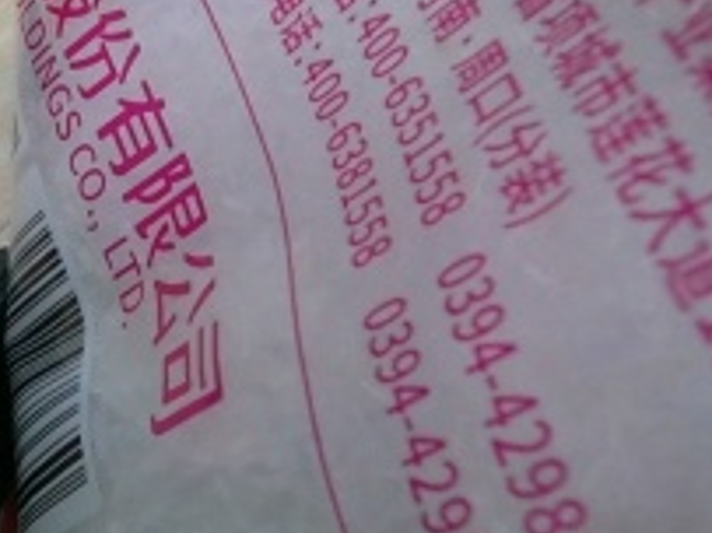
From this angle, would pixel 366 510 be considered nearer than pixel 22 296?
Yes

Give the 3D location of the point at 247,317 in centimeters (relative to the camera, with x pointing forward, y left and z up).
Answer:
(6.7, 1.0, -0.5)

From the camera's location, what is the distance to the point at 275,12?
74 millimetres

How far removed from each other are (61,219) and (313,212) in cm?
3.0

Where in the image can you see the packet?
(471, 285)

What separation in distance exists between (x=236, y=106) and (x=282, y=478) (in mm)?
35

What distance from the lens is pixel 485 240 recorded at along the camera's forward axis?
60mm

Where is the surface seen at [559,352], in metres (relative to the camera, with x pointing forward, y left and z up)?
(0.056, -0.014, -0.006)

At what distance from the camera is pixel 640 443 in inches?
2.06

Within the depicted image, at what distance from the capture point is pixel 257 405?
0.210ft

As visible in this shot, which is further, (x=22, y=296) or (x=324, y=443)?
(x=22, y=296)

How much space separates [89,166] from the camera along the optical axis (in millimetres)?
79

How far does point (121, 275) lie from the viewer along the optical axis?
0.244 ft

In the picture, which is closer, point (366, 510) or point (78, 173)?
point (366, 510)

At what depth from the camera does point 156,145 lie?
0.248ft

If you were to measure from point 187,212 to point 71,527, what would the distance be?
0.03 m

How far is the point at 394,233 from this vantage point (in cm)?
6.3

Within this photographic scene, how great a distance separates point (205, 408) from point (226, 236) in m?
0.02
